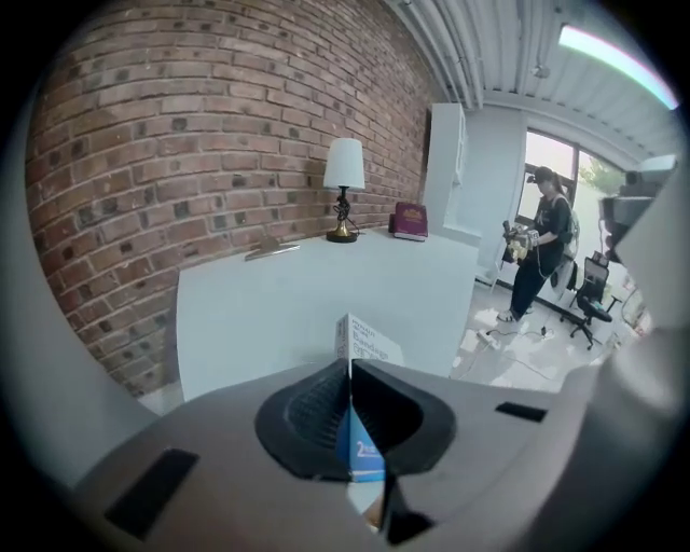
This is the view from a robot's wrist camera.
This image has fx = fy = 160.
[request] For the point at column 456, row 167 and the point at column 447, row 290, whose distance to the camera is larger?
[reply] The point at column 456, row 167
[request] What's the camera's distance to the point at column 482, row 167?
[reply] 1.535 m
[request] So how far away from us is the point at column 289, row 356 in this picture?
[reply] 0.186 m
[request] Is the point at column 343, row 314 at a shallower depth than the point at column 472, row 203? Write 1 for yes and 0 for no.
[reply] 1
